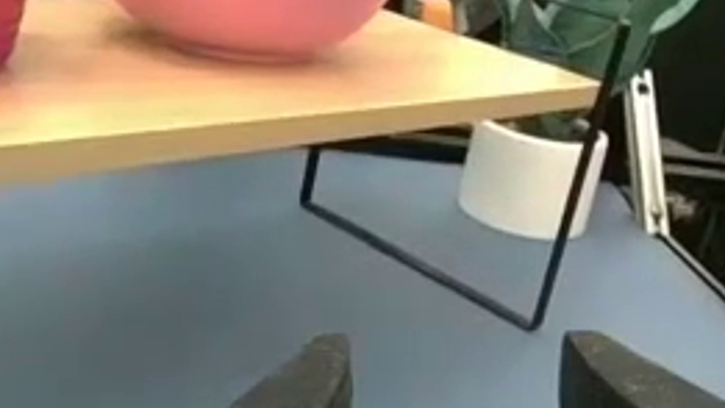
* **depth reading for the spot at pixel (x=62, y=115):** 11.2 in
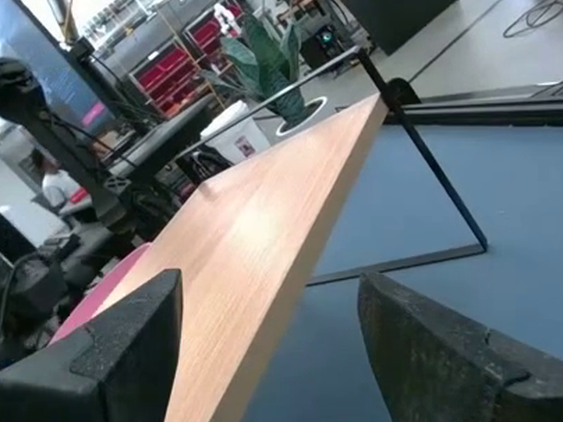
* **depth reading for the spot at pixel (x=160, y=201):** 30.2 in
